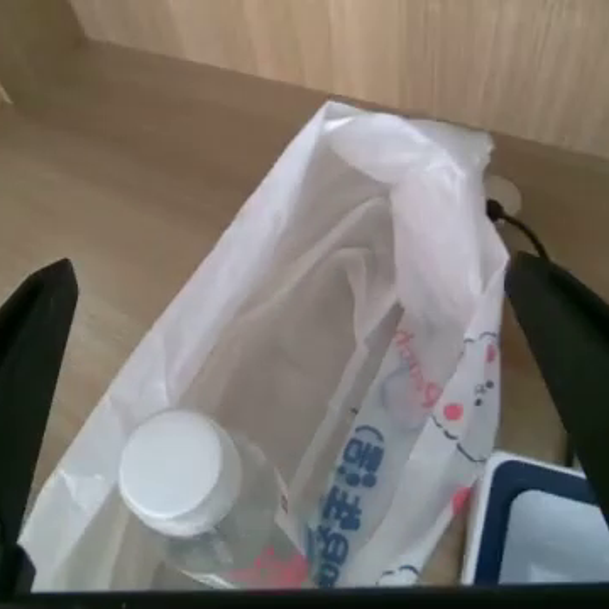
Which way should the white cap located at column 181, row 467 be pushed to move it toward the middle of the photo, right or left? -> right
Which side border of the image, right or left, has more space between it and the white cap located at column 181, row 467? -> right
